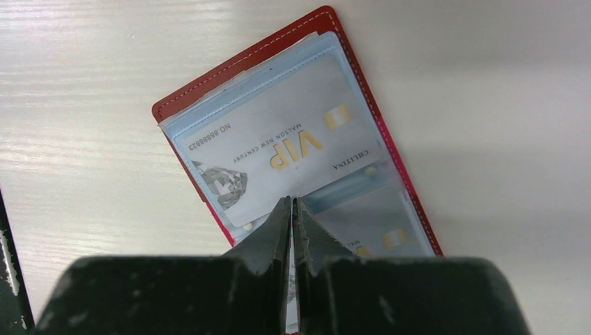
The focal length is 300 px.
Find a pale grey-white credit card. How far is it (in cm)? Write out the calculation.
Position in the image: (292, 139)
Opposite edges: (207, 185), (357, 104)
Span in the image = sqrt((357 - 207)^2 + (185 - 104)^2) = 170 px
Real span ≈ 8.8 cm
Depth = focal length * real span / span in the image = 300 * 8.8 / 170 = 15.5 cm
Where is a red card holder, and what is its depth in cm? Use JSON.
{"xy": [320, 22], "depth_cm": 13.9}
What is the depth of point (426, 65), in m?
0.14
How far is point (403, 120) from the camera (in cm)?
14.7
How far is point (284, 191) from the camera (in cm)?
15.7
